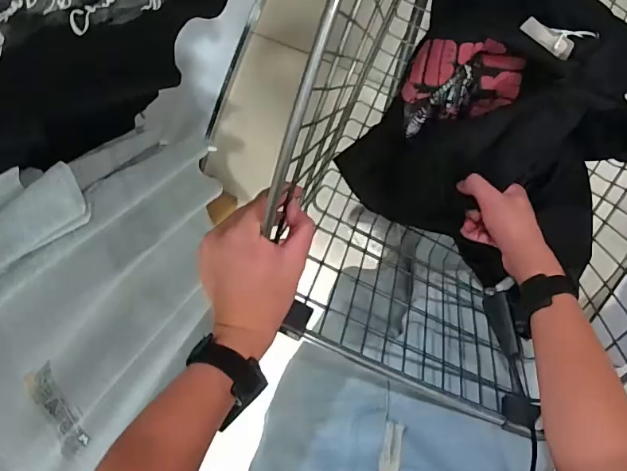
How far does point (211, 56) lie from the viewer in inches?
42.71

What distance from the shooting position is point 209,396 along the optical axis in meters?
0.352

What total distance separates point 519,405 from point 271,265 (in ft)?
0.990

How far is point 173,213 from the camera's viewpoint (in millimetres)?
851

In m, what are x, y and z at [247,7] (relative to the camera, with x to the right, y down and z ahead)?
(-0.160, -0.521, 1.037)

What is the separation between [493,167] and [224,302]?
33.2 cm

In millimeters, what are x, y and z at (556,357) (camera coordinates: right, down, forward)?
(210, 107, 380)

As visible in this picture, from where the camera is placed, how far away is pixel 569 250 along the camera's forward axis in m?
0.550

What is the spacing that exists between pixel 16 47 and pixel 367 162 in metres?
0.440

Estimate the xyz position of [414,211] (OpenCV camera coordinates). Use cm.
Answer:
(12.3, -2.9, 59.0)

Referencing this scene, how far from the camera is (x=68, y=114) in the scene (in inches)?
22.60

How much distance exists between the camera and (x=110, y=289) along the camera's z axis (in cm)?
67.5

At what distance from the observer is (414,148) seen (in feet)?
1.857

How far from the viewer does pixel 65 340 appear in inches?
22.78

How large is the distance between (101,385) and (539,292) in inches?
23.20

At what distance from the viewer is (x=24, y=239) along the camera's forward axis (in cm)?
48.7
